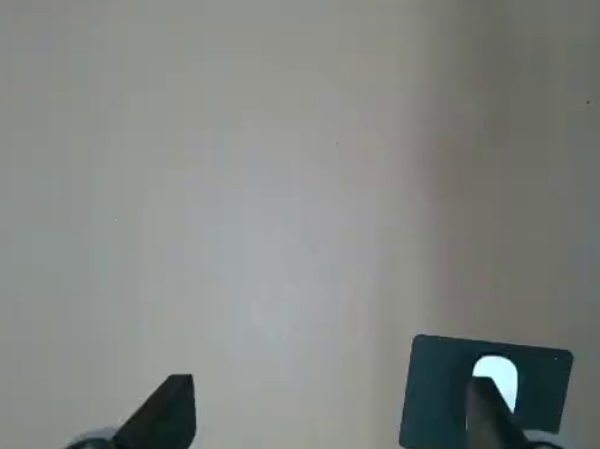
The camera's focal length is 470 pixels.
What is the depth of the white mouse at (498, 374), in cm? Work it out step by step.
Actual size ~ 6.5 cm
Opposite edges: (480, 357), (517, 391)
Size in pixels = sqrt((517 - 480)**2 + (391 - 357)**2) = 50 px
Distance from the camera = focal length * actual size / size in pixels = 470 * 6.5 / 50 = 61.1 cm
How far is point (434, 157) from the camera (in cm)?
55.8
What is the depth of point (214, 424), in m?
0.623
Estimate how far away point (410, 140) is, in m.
0.556
